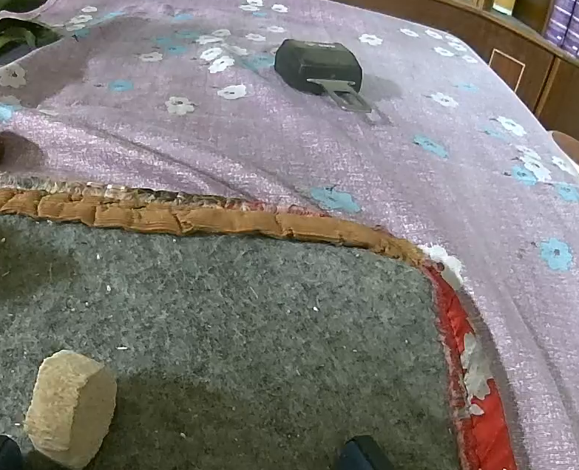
farther item, point [8, 420] vs the purple flowered cloth at [318, 146] = purple flowered cloth at [318, 146]
dist the purple flowered cloth at [318, 146] to the pale faceted chunk at [72, 407] (m) = 0.18
the grey felt mat at [207, 316]-point [96, 105] closer to camera = grey felt mat at [207, 316]
the pale faceted chunk at [72, 407] camera distance (m) = 0.09
the grey felt mat at [207, 316]–point [544, 211] distance (m) = 0.21
range to point [487, 162] (m) = 0.27
distance camera to point [66, 195] (m) = 0.16
camera range to point [510, 467] (m) = 0.11
